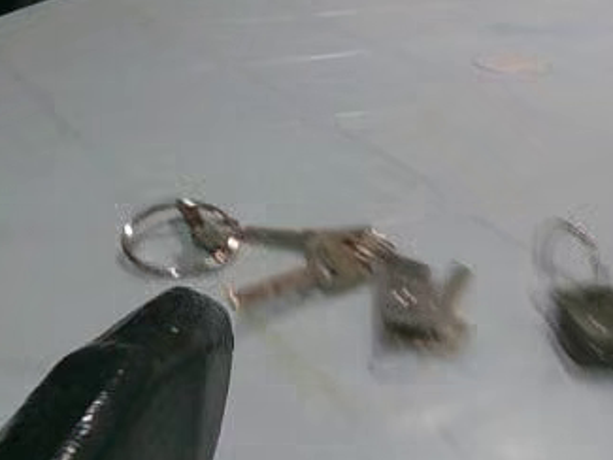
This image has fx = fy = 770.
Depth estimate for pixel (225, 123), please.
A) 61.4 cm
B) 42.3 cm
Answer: B) 42.3 cm
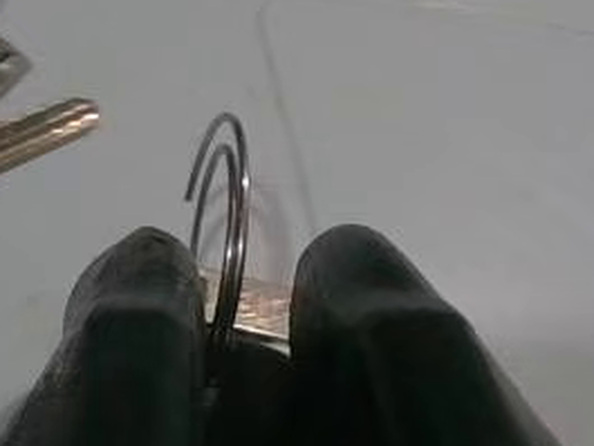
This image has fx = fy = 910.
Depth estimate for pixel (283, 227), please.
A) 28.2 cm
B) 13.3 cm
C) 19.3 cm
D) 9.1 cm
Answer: B) 13.3 cm
